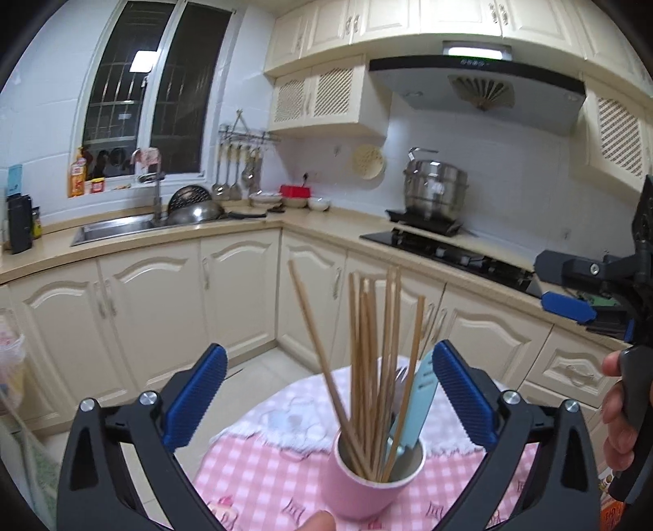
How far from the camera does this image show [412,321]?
0.868 m

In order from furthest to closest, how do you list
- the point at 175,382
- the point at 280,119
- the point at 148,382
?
the point at 280,119, the point at 148,382, the point at 175,382

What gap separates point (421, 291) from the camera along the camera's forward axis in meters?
0.826

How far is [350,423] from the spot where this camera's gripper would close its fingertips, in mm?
118

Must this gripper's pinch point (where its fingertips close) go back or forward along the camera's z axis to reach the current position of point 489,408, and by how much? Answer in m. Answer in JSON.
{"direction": "back", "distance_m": 0.068}

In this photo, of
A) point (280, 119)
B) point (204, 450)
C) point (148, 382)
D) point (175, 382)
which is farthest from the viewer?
point (280, 119)

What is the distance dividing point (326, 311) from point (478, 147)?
45.32 inches

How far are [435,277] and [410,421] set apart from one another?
668mm

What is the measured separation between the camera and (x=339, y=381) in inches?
15.06

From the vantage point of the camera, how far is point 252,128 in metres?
1.444

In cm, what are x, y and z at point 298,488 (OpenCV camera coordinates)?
(-3.4, 23.9, 20.2)

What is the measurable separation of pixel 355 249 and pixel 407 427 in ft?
2.658

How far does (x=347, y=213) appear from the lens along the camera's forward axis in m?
1.623

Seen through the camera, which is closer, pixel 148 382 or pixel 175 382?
pixel 175 382

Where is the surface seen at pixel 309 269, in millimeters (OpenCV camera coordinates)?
(-92, -17, 1153)

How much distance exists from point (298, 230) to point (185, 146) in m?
0.962

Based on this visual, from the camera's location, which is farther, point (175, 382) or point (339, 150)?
point (339, 150)

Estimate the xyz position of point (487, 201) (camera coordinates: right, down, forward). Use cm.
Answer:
(81.6, -37.1, 106.9)

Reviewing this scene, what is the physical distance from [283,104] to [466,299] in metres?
1.568

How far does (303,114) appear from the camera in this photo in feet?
4.280

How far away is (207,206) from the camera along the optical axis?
3.422 feet

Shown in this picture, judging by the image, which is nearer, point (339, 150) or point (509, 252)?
point (509, 252)

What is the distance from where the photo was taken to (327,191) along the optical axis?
1.704 metres

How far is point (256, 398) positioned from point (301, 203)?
1248 mm

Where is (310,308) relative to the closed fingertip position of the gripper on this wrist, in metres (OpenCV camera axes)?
(-0.088, 0.132, 1.073)

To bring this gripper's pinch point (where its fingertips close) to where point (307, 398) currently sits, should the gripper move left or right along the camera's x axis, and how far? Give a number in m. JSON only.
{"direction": "left", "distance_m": 0.032}

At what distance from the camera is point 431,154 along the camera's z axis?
96.1 cm
